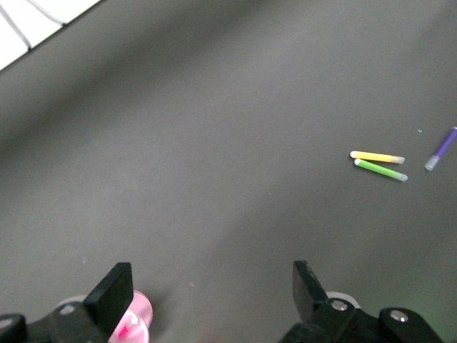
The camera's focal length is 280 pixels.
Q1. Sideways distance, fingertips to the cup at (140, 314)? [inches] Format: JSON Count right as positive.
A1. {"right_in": -5}

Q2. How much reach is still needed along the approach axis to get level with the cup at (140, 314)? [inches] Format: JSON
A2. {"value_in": 11}

